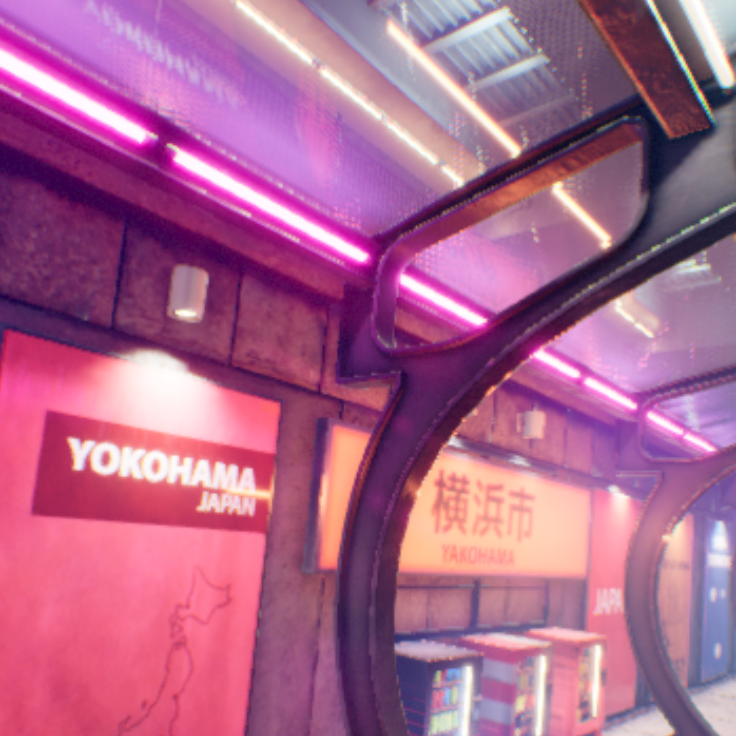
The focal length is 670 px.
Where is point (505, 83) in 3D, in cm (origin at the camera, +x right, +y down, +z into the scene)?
(364, -729, 1875)

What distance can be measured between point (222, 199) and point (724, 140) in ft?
12.3

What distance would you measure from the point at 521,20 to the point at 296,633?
13.0m

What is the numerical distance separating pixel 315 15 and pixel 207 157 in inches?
436

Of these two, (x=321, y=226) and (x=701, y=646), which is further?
(x=701, y=646)

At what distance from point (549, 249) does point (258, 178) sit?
1812 cm

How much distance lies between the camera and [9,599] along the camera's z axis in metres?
4.83

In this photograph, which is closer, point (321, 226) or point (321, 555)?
point (321, 226)

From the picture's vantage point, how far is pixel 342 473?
7.31m

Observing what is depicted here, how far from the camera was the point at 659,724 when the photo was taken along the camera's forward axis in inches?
501

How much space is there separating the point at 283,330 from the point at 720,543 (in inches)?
659

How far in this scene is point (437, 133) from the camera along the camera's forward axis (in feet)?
61.1

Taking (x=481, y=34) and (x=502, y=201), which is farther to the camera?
(x=481, y=34)

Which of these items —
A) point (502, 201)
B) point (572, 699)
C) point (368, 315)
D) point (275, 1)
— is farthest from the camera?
point (275, 1)

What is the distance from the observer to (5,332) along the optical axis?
5131 mm

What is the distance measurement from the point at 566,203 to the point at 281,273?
1576 cm

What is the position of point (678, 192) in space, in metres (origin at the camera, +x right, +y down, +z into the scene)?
(2.26, -1.23, 5.03)

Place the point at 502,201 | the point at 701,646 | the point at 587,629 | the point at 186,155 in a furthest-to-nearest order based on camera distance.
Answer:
1. the point at 701,646
2. the point at 587,629
3. the point at 502,201
4. the point at 186,155

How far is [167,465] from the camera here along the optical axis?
592cm

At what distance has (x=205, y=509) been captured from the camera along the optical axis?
6142 mm

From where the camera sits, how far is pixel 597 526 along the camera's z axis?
1245cm

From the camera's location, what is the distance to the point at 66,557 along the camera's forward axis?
5172 millimetres

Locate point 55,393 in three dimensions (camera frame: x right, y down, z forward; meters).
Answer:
(-2.39, 0.23, 5.30)
